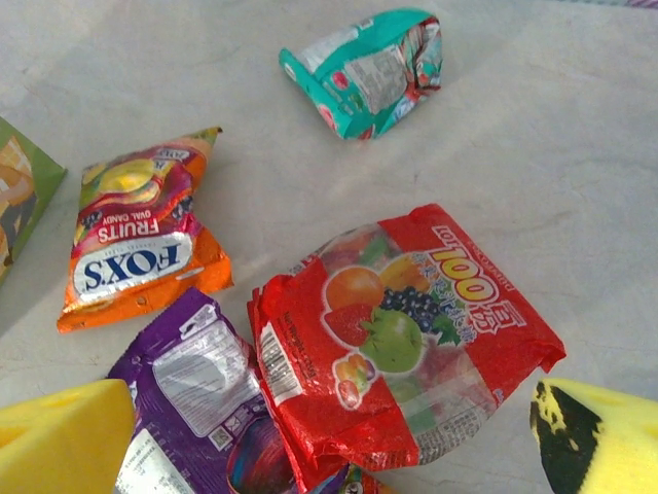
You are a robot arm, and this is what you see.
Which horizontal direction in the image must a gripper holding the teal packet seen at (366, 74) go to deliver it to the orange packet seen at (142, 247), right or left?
Left.

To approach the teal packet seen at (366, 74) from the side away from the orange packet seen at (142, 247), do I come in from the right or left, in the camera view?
Right.

